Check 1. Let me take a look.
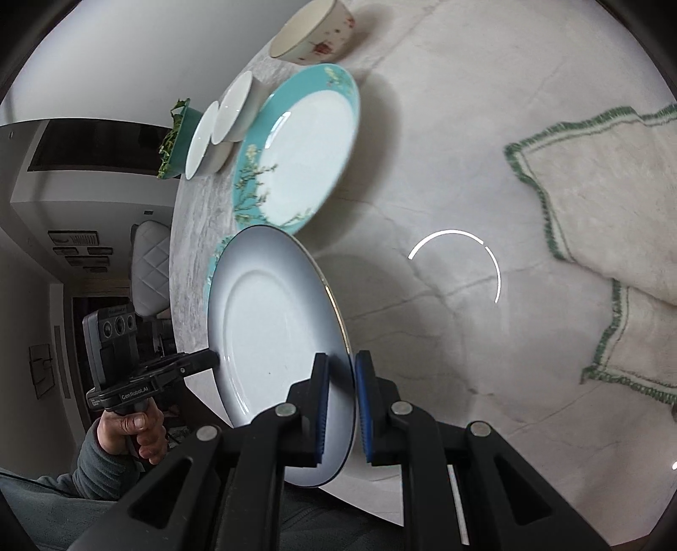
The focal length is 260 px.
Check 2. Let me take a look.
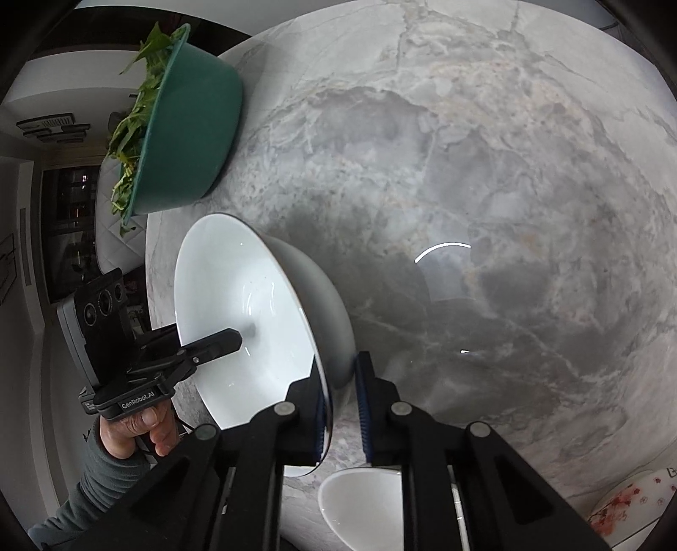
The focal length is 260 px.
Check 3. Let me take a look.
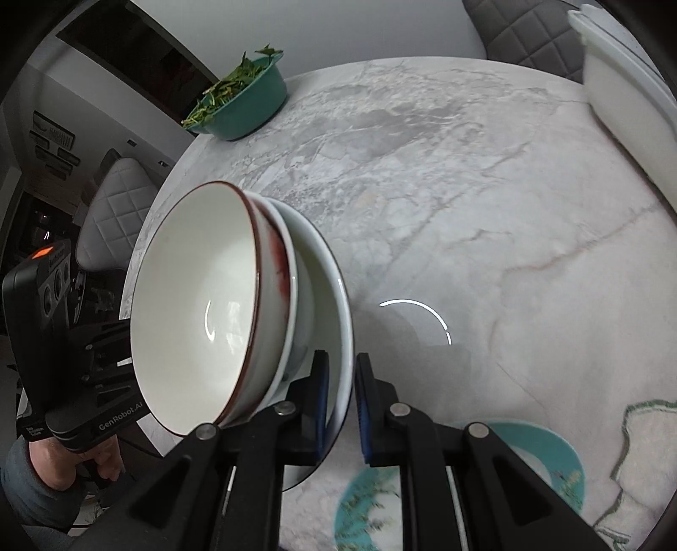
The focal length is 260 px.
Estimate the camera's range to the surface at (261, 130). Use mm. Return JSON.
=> {"estimate_mm": 379}
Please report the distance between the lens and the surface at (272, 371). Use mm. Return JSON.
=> {"estimate_mm": 93}
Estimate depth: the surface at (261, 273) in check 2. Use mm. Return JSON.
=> {"estimate_mm": 175}
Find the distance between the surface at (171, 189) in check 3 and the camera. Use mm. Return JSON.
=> {"estimate_mm": 463}
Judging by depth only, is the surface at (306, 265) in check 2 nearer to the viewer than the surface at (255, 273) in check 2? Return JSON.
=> {"estimate": true}
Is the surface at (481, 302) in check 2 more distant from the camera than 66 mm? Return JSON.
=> {"estimate": true}
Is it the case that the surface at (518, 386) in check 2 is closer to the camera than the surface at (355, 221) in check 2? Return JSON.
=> {"estimate": true}
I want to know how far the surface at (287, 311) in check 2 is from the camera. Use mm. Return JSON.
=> {"estimate_mm": 166}
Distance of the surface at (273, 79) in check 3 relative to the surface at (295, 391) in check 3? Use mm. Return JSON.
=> {"estimate_mm": 468}
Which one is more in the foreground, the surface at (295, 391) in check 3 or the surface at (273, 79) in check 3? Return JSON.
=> {"estimate": "surface at (295, 391) in check 3"}
